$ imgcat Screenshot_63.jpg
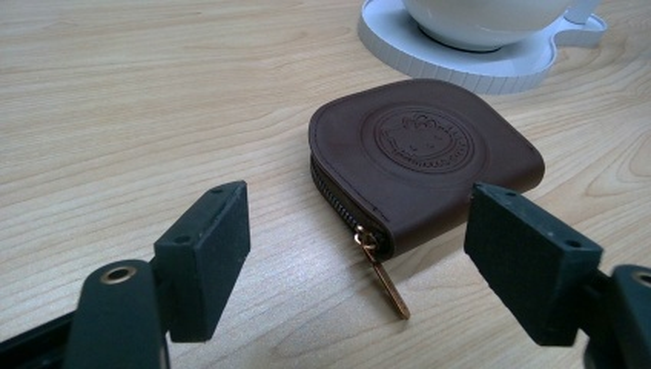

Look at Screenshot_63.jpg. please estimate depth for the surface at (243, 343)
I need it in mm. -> Approx. 120 mm.
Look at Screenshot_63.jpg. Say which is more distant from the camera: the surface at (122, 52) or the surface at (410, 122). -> The surface at (122, 52).
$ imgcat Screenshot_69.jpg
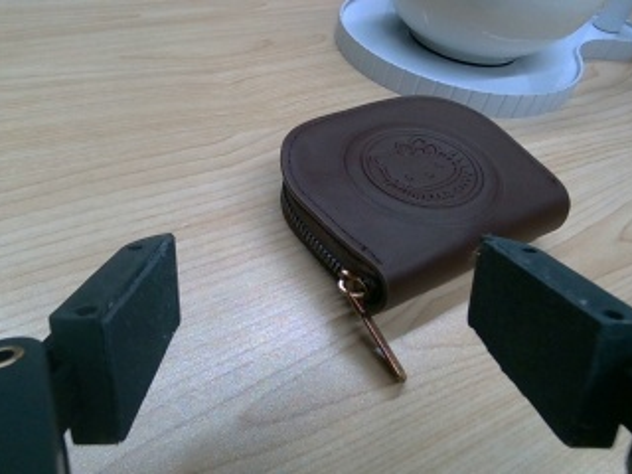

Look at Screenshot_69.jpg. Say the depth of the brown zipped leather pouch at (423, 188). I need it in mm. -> Approx. 168 mm.
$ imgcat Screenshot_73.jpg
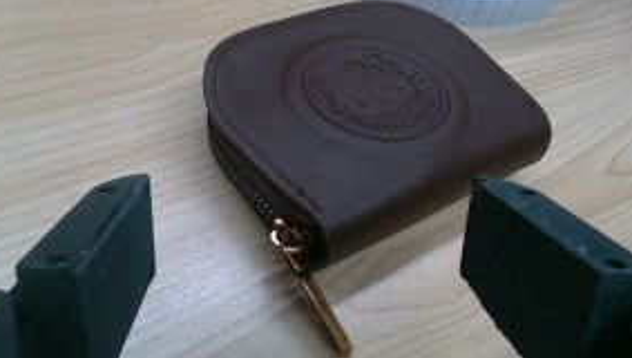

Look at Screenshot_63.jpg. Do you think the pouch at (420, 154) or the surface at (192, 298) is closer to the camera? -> The surface at (192, 298).
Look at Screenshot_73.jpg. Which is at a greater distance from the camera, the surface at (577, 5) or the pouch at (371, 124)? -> The surface at (577, 5).
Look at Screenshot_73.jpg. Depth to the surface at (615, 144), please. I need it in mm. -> Approx. 216 mm.
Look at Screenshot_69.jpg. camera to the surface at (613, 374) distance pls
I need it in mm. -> Approx. 70 mm.
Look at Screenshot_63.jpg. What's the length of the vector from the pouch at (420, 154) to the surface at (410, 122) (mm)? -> Approx. 23 mm.
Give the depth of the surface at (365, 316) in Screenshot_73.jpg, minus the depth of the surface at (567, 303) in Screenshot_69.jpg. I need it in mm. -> 66 mm.
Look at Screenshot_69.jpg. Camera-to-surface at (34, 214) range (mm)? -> Approx. 161 mm.
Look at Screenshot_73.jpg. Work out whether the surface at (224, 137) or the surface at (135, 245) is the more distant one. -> The surface at (224, 137).
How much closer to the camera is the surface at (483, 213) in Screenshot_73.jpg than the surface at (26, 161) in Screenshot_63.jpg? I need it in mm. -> 66 mm.
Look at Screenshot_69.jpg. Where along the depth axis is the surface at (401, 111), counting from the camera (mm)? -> Approx. 200 mm.
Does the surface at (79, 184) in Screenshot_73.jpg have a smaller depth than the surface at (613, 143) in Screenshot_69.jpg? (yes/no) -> Yes.
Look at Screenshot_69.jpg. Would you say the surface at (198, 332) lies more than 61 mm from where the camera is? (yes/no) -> Yes.
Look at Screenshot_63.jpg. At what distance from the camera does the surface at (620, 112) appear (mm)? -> Approx. 249 mm.
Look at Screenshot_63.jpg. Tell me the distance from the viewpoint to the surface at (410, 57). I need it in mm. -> Approx. 247 mm.
